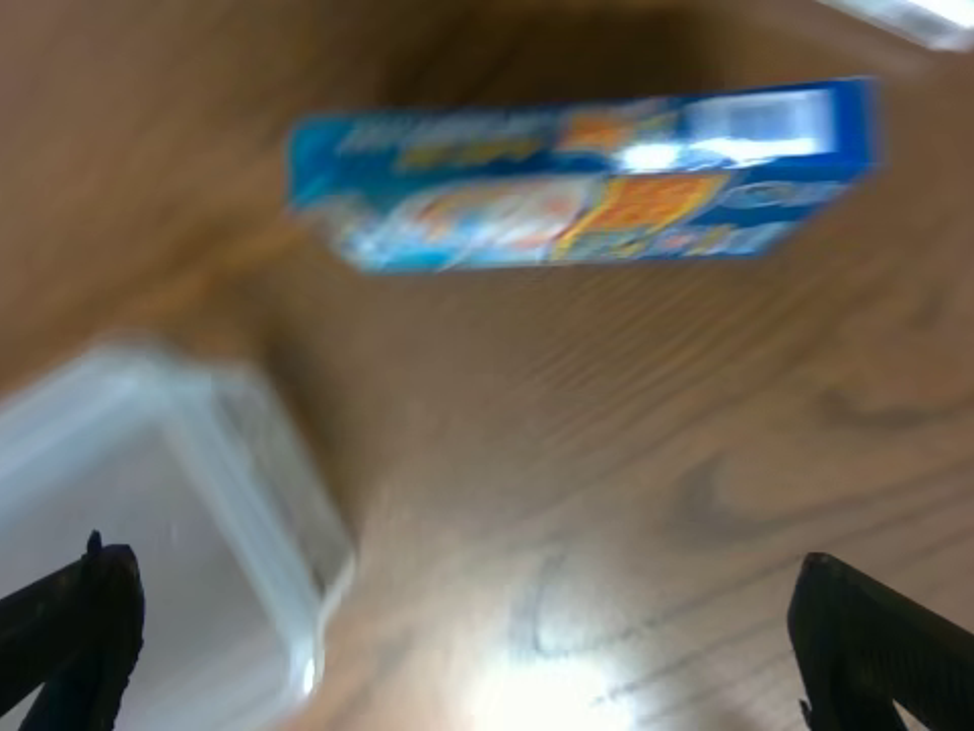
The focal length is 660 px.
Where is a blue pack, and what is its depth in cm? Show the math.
Position in the image: (670, 175)
Opposite edges: (292, 203), (873, 161)
Apparent size = √((873 - 292)² + (203 - 161)²) = 583 px
True size ≈ 16.9 cm
Depth = focal length · true size / apparent size = 660 · 16.9 / 583 = 19.1 cm
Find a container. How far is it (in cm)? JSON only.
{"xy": [143, 449], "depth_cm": 31.1}
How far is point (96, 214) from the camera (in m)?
0.312
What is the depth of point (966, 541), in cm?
27.7
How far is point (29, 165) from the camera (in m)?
0.314
